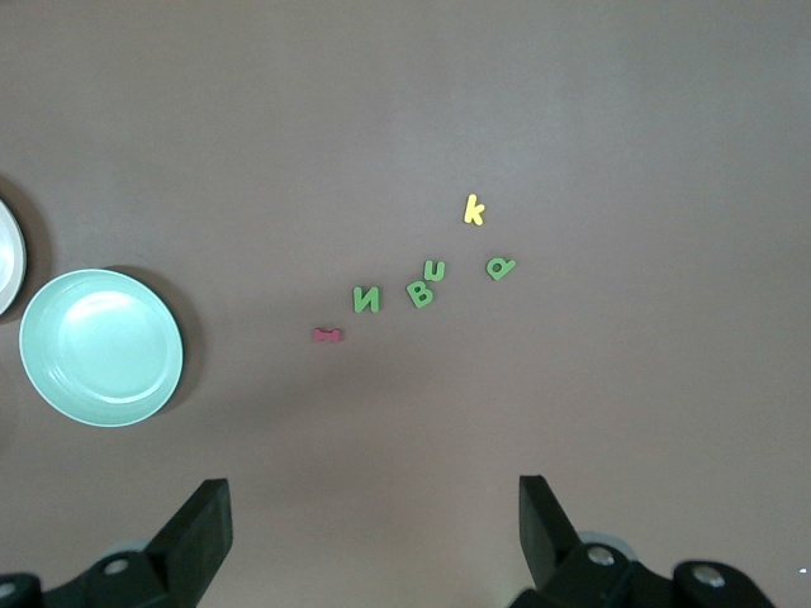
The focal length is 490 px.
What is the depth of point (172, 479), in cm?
65.1
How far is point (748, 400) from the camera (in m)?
0.627
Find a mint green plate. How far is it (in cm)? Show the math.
Pixel: (99, 338)
Edges: (101, 270), (101, 426)
Size in pixels = 426 − 270 = 156 px
True size ≈ 19.8 cm
Depth = focal length × true size ÷ size in pixels = 490 × 19.8 ÷ 156 = 62.2 cm
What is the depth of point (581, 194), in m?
0.583
